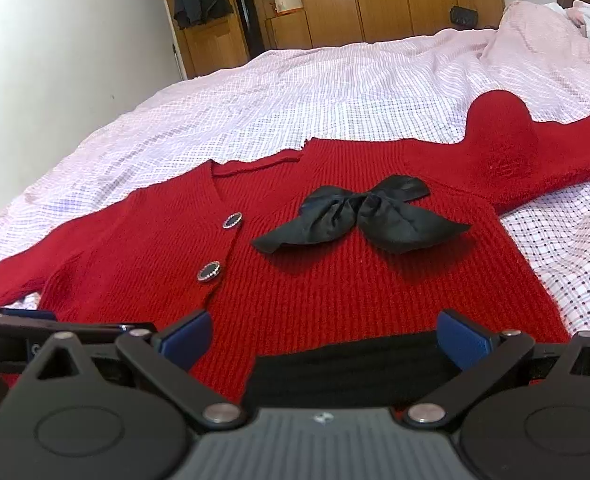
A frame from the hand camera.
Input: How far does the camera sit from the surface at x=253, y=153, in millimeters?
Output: The depth is 450mm.
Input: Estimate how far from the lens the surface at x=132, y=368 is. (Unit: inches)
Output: Somewhere near 3.0in.
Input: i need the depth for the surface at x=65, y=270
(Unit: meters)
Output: I'd say 0.309m.
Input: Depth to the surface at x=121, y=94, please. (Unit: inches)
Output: 94.0in from the camera.
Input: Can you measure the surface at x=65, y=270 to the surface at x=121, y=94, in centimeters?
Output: It's about 265.8cm.
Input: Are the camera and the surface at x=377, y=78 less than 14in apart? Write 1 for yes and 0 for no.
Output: 0
